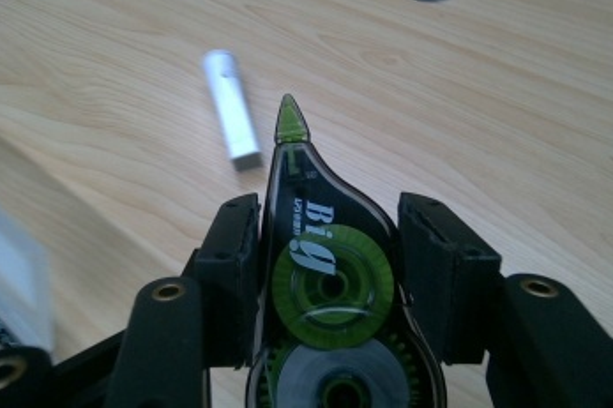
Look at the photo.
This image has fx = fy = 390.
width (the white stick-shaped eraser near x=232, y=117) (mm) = 19
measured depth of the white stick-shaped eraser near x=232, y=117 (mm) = 247
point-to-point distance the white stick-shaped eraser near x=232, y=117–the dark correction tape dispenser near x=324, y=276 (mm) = 180
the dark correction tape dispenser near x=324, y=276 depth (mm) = 88
